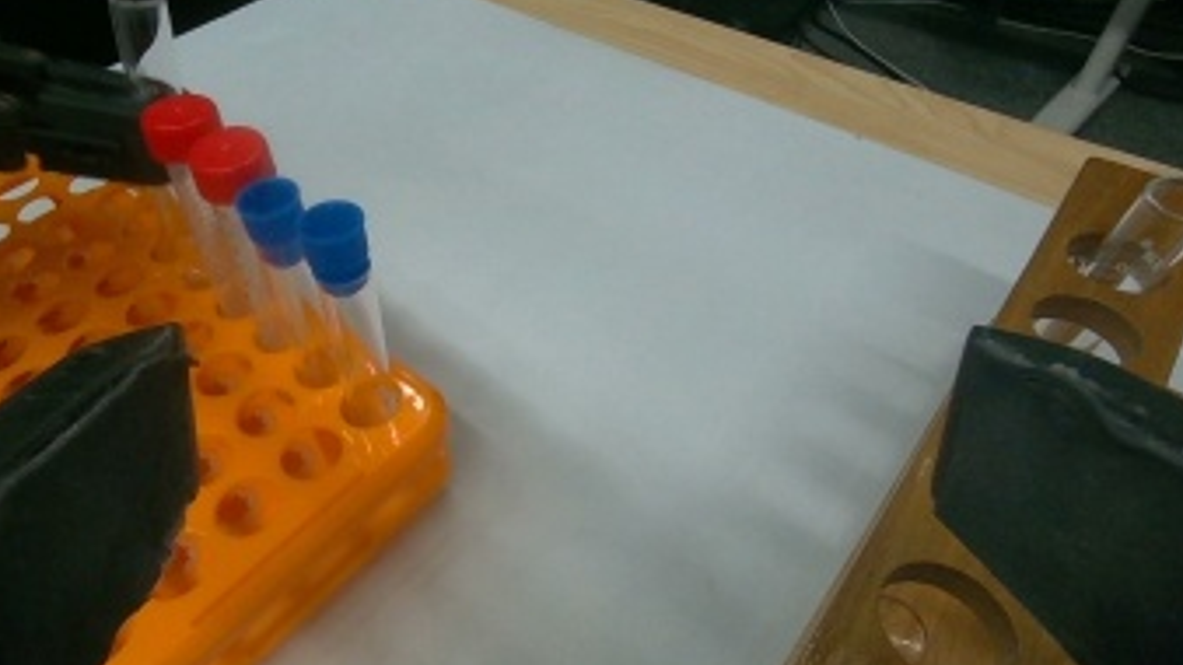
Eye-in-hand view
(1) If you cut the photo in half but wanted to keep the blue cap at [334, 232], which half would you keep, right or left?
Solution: left
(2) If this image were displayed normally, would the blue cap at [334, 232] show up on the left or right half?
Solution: left
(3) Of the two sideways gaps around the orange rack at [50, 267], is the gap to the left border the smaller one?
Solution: yes
